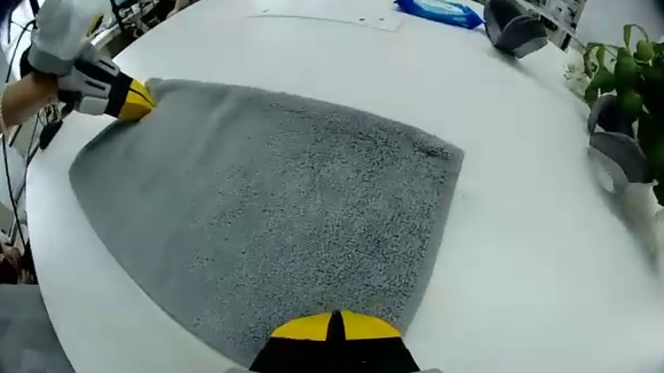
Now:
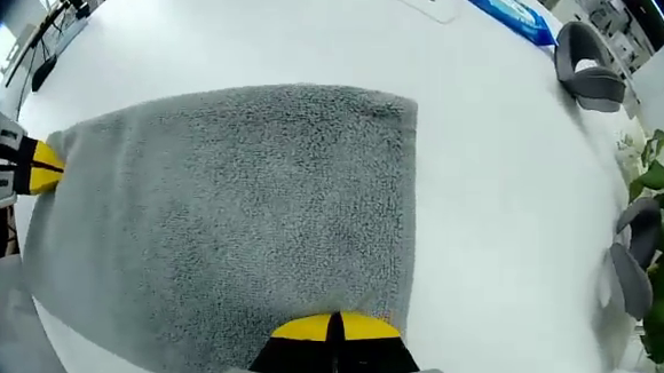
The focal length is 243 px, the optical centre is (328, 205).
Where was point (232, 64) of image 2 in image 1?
[258, 78]
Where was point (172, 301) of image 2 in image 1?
[244, 225]
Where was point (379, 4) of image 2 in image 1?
[346, 29]
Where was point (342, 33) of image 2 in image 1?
[329, 50]
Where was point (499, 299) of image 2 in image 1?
[510, 178]
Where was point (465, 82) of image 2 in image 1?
[422, 61]
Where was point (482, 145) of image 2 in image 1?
[448, 91]
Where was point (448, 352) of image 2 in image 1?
[493, 223]
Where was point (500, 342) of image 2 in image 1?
[532, 213]
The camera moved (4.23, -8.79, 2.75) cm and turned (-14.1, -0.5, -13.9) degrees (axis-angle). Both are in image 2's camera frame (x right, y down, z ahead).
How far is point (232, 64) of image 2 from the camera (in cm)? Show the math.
Same point in image 1: (258, 78)
Lens distortion: too large to triangulate
Estimated depth ≈ 15.4 cm
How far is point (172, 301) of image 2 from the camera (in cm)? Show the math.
Same point in image 1: (244, 225)
Lens distortion: too large to triangulate
Estimated depth ≈ 10.8 cm
